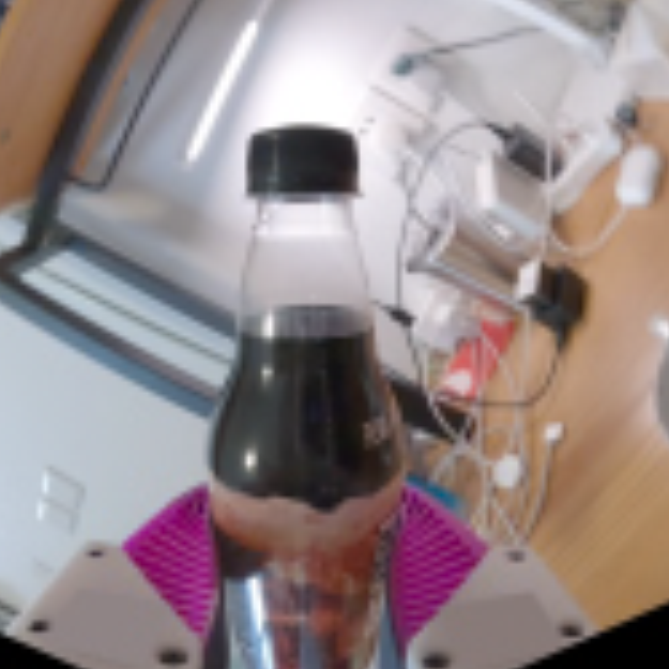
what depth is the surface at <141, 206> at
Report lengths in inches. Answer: ~21.7 in
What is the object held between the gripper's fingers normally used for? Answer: It is normally used for holding a drink.
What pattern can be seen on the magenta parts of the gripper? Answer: The magenta parts have a pattern of parallel ridges or ribs.
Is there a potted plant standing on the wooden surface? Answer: No, there is no potted plant visible on the wooden surface.
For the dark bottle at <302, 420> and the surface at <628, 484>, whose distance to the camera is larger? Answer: the surface at <628, 484>
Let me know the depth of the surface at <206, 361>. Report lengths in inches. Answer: ~25.1 in
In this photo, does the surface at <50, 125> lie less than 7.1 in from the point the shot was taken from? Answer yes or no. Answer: no
